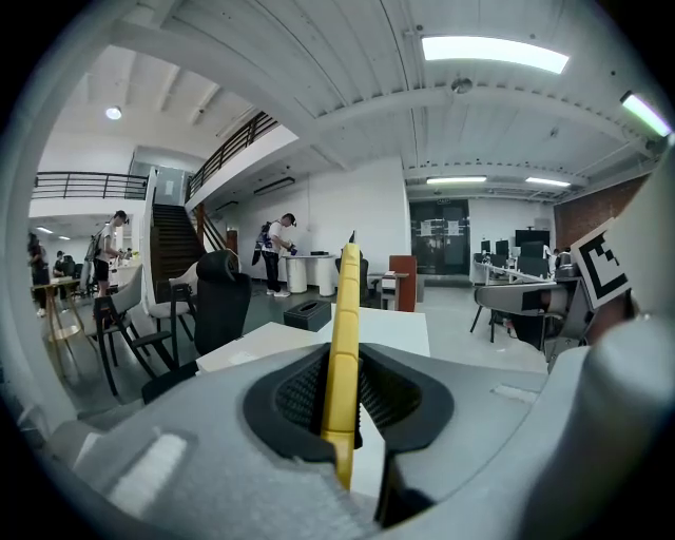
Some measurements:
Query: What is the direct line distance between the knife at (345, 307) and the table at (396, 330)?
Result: 0.63 m
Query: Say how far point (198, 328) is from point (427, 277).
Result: 5.26 m
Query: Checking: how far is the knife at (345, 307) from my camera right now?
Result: 0.10 m
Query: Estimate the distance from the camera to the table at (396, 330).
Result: 0.63 m
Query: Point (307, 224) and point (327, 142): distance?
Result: 1.68 m
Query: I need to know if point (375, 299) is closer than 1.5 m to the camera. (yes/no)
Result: no
